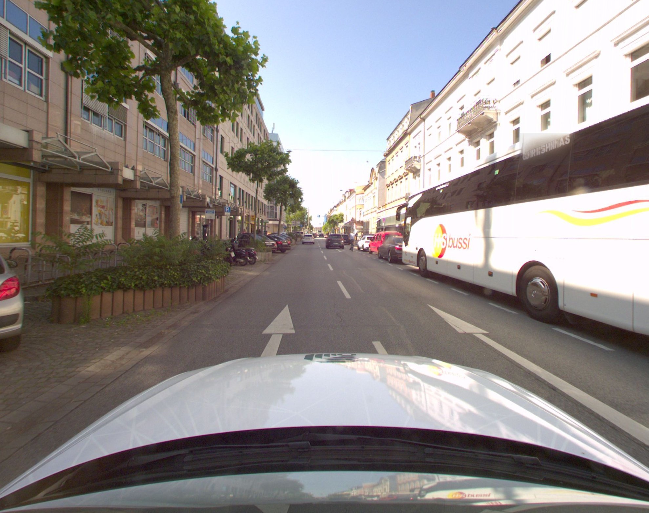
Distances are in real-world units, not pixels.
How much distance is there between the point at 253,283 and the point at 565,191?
834cm

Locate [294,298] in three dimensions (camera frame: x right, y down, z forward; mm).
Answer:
(-720, 978, 7700)

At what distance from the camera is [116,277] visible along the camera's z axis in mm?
6088

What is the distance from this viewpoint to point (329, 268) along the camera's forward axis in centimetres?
1451

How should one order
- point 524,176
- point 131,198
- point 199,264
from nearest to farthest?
point 524,176 < point 199,264 < point 131,198

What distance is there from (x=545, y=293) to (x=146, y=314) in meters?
7.37

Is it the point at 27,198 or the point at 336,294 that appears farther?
the point at 27,198

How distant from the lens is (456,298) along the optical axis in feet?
25.6

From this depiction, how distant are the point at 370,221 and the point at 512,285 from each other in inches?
2407

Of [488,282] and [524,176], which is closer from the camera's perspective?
[524,176]

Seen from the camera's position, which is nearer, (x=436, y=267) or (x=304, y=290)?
(x=304, y=290)

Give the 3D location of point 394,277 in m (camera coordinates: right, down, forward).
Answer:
(2.47, 0.72, 11.33)

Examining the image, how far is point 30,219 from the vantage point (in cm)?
1312

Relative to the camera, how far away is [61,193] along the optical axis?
47.4 ft

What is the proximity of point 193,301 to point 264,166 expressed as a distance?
1333cm

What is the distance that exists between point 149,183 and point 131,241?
33.2 feet

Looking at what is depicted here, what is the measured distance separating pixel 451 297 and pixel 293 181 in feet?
81.4

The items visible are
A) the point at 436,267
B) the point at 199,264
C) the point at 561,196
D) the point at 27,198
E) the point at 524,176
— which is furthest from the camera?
the point at 27,198

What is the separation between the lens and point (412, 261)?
13006mm

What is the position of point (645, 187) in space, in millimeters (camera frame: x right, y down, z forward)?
(4087, -877, 3971)

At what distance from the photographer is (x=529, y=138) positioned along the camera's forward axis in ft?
20.6

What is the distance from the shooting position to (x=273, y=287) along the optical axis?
9.42 meters

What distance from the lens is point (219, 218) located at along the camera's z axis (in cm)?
3891
